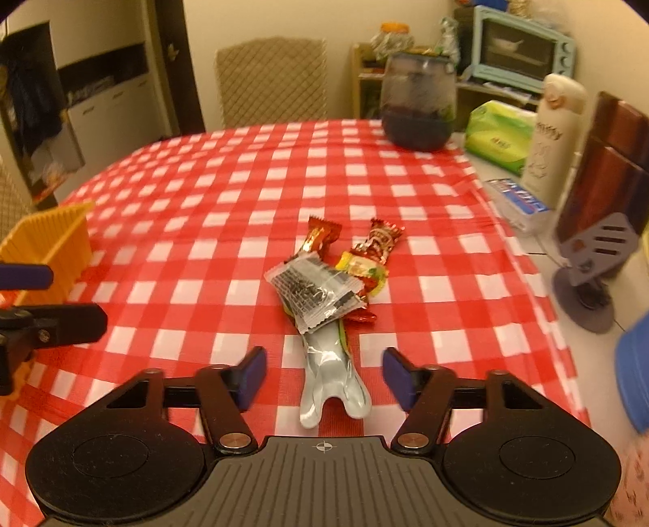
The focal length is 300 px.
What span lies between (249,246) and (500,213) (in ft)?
0.927

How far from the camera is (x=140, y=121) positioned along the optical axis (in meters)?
2.219

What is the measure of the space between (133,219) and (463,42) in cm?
121.1

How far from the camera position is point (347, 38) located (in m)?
0.976

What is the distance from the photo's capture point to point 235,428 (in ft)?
0.201

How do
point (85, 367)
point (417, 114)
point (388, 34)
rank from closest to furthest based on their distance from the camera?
point (85, 367), point (417, 114), point (388, 34)

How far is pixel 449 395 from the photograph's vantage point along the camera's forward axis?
0.075 metres

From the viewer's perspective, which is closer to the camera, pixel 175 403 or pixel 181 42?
pixel 175 403

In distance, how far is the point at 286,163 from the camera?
424mm

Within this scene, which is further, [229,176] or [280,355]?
[229,176]

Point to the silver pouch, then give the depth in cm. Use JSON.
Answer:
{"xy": [331, 385], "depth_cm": 16.9}

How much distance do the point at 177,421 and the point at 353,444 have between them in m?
0.161

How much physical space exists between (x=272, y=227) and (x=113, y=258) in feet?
0.660

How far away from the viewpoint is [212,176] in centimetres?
41.8

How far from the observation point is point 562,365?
17.9 centimetres

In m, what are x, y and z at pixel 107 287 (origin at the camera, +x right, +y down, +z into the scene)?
(-0.236, 0.008, 0.269)

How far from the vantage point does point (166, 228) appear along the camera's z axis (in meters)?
0.331

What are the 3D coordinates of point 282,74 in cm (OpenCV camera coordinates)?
(-15.7, -77.1, 94.3)
